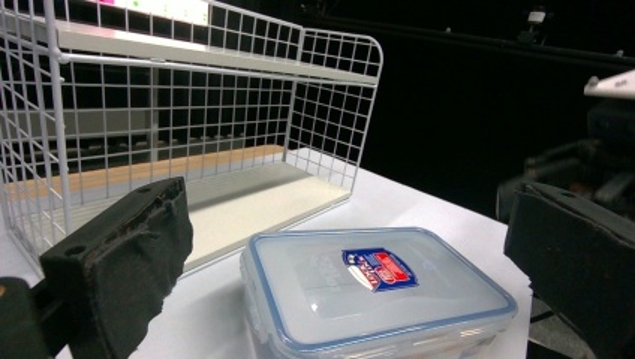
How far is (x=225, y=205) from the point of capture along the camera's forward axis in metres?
0.416

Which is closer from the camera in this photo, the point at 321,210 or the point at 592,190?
the point at 592,190

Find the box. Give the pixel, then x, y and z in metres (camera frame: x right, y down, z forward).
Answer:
(375,284), at (0.041, 0.076, 0.234)

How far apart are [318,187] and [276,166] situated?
99 mm

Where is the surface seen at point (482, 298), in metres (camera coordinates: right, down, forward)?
(0.125, 0.090, 0.244)

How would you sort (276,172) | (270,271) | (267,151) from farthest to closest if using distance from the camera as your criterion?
(267,151) → (276,172) → (270,271)

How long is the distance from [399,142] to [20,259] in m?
1.234

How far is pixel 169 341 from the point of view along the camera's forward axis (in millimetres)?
237

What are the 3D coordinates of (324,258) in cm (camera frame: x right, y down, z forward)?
(0.5, 6.1, 25.4)

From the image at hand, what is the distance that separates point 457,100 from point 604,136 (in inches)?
39.03

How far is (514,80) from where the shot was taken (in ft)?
3.535

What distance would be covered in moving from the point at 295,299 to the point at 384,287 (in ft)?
0.217

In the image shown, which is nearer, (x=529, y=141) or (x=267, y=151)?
(x=267, y=151)

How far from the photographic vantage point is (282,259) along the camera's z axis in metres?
0.244

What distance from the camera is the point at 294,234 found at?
278mm

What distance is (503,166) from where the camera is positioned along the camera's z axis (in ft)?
3.732

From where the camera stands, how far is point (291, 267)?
0.238 metres

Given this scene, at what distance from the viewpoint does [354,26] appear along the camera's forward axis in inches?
52.33
